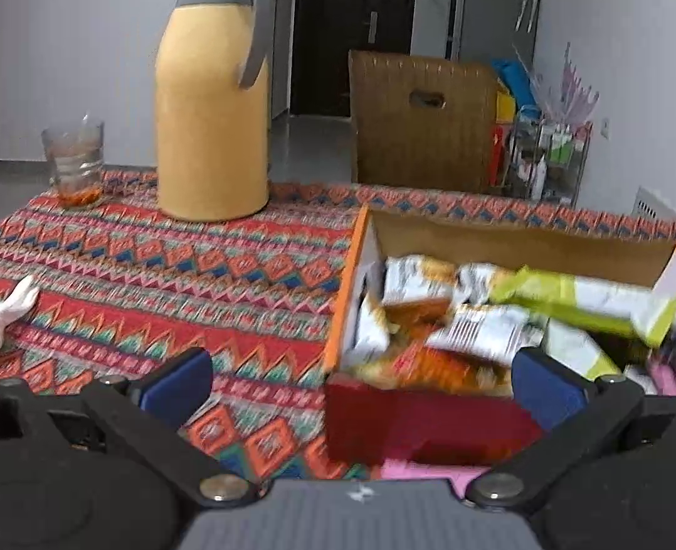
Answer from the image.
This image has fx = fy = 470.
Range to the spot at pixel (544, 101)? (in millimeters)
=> 2367 mm
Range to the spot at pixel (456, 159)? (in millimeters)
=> 1129 mm
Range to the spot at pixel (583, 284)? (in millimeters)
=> 337 mm
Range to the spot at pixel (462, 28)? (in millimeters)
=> 2555 mm
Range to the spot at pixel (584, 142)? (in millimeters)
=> 1828 mm
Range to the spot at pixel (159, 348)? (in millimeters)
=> 330 mm
